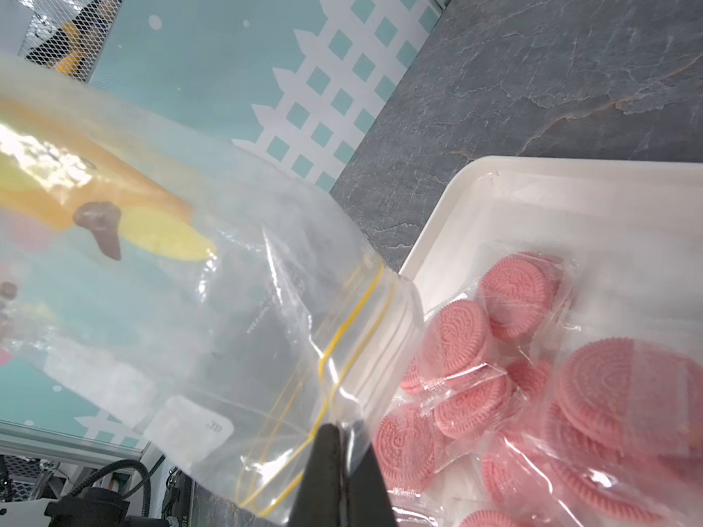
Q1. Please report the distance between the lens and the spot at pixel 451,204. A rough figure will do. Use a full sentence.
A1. The camera sees the spot at pixel 451,204 at a depth of 28 cm.

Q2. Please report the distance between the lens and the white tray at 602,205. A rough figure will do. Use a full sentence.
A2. The camera sees the white tray at 602,205 at a depth of 20 cm.

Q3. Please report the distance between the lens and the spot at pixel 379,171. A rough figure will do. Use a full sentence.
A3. The camera sees the spot at pixel 379,171 at a depth of 44 cm.

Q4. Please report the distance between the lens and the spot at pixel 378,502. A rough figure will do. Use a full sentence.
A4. The camera sees the spot at pixel 378,502 at a depth of 6 cm.

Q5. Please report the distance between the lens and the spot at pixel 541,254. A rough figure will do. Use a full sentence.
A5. The camera sees the spot at pixel 541,254 at a depth of 21 cm.

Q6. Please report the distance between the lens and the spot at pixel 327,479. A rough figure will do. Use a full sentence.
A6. The camera sees the spot at pixel 327,479 at a depth of 7 cm.

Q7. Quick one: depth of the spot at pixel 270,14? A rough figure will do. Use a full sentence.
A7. The spot at pixel 270,14 has a depth from the camera of 49 cm.

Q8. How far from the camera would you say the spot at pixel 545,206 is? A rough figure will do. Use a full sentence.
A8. Measured from the camera, the spot at pixel 545,206 is 23 cm away.

